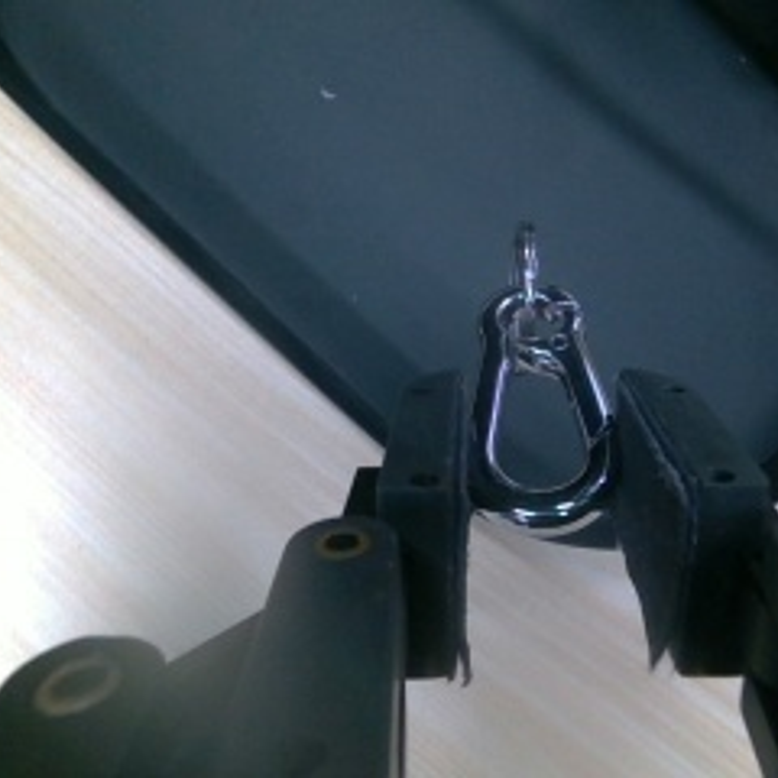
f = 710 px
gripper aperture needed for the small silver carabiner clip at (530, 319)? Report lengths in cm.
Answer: 1.9 cm
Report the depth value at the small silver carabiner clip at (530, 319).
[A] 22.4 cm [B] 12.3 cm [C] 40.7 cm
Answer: [B]
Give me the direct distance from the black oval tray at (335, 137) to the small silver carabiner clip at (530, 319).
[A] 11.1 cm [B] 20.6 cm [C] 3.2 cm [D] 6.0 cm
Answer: [A]
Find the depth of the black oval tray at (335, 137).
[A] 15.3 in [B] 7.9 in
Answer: [B]
